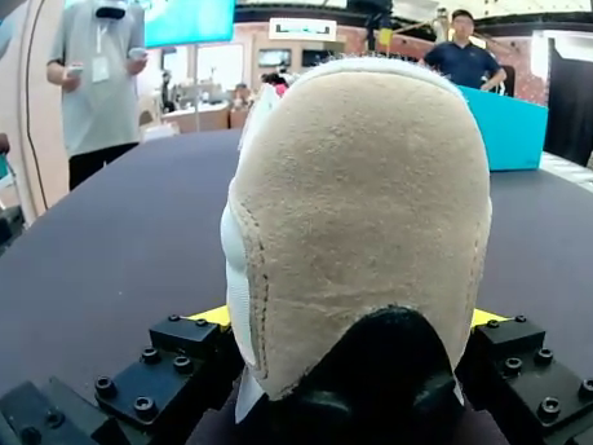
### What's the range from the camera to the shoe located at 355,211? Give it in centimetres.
5.3

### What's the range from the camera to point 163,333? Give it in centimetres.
7.3

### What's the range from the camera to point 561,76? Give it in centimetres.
307.6

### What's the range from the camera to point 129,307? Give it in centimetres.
15.3

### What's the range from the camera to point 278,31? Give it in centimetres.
518.3

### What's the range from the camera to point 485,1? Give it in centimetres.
370.6

